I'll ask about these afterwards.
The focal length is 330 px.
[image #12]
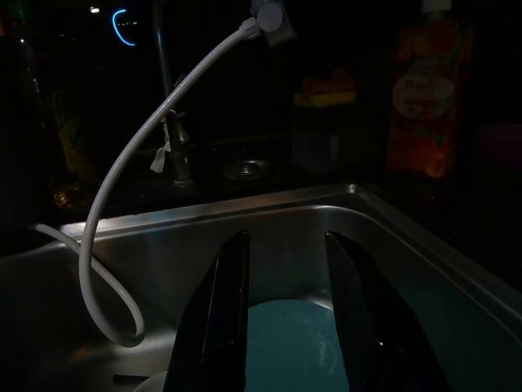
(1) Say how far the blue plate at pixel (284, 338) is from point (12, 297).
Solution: Roughly 350 mm.
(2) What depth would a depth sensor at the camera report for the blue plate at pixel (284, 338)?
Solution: Roughly 468 mm.
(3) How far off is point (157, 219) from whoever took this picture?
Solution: Roughly 454 mm.
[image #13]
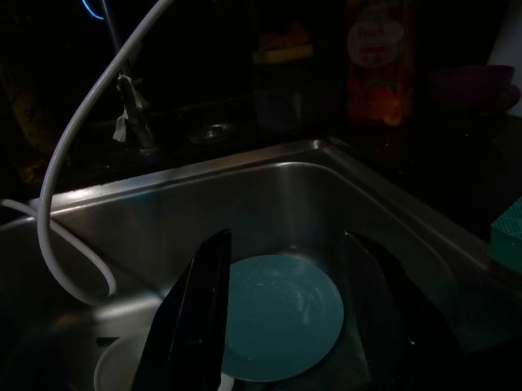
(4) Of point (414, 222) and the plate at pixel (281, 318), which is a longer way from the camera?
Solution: The plate at pixel (281, 318).
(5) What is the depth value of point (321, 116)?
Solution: Roughly 522 mm.
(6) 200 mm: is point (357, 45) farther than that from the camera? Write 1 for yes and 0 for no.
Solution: 1
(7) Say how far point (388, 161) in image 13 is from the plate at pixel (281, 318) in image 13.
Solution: Roughly 247 mm.
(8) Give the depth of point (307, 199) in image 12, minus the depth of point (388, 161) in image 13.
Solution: 106 mm.
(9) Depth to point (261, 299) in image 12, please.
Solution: Roughly 514 mm.
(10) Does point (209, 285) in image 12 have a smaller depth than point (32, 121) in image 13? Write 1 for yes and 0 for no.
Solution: 1
